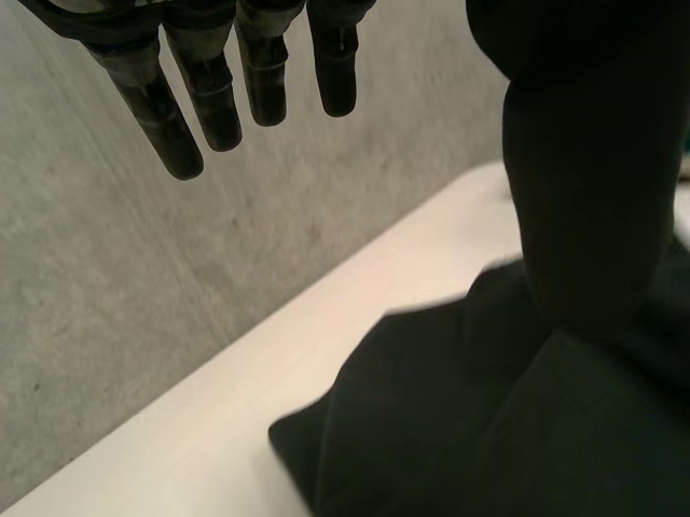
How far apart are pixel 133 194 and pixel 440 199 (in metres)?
0.549

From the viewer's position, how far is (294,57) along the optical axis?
2.223ft

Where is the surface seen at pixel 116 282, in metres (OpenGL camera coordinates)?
(-0.295, -0.027, -0.542)

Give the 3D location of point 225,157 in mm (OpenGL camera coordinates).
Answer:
(-176, 153, -619)

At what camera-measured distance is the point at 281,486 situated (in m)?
0.352

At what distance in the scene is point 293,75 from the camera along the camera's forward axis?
0.678 metres

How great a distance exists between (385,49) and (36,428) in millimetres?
798

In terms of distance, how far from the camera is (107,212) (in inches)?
20.96

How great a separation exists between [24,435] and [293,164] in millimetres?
504

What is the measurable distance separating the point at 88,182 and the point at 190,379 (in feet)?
0.944

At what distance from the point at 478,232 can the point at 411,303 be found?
0.184 m

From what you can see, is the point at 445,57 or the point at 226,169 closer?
the point at 226,169

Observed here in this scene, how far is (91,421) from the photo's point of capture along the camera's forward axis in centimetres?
52.8

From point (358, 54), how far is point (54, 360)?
665 millimetres

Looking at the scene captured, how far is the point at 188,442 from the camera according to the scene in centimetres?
45.7

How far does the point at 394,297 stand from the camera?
548 mm

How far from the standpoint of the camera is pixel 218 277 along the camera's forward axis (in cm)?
62.0

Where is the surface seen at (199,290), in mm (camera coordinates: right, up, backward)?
(-209, -40, -604)

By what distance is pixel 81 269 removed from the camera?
51.8 cm

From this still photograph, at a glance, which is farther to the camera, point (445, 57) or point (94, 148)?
point (445, 57)

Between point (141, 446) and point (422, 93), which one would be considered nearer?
point (141, 446)
